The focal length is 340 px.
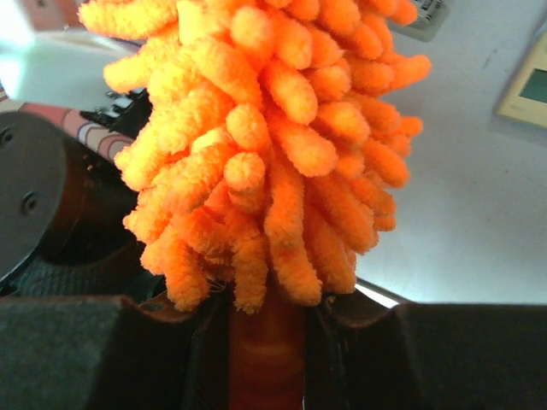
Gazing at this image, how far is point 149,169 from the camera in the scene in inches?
3.30

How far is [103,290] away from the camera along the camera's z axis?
110 millimetres

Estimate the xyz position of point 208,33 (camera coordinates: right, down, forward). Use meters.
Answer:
(-0.015, -0.041, 0.078)

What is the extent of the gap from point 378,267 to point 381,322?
0.288m

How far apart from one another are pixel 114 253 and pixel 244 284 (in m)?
0.050

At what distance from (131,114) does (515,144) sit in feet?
0.935

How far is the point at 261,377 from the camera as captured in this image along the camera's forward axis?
3.64 inches

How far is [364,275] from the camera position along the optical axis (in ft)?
1.044

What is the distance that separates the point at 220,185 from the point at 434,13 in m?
0.306

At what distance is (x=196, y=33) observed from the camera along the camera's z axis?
7.9 centimetres

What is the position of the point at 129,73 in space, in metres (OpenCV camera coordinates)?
(-0.037, -0.035, 0.086)

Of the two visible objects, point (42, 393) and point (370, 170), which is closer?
point (42, 393)

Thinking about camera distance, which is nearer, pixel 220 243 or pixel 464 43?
pixel 220 243

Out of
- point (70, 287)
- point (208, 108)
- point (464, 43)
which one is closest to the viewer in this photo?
point (208, 108)

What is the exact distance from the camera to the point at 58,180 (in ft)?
0.295

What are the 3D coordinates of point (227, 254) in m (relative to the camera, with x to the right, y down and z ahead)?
(-0.011, 0.012, 0.086)

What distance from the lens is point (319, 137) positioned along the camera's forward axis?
0.261ft

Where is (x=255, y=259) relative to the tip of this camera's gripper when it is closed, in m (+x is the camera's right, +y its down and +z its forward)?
(-0.003, -0.005, -0.066)

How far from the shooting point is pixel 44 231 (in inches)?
3.34

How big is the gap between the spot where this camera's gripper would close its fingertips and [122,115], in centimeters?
11.5

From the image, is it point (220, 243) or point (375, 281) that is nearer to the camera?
point (220, 243)

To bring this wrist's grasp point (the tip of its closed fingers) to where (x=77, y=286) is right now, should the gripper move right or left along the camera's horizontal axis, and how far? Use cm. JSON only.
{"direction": "left", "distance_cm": 5.6}

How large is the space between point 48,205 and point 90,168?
17 millimetres

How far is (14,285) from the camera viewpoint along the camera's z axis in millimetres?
89

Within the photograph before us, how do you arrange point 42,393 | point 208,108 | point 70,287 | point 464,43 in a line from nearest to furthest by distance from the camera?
point 42,393
point 208,108
point 70,287
point 464,43

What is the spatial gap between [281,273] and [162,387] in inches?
1.58

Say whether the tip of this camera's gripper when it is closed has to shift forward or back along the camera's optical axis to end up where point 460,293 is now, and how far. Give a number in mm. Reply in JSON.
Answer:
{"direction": "forward", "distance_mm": 128}
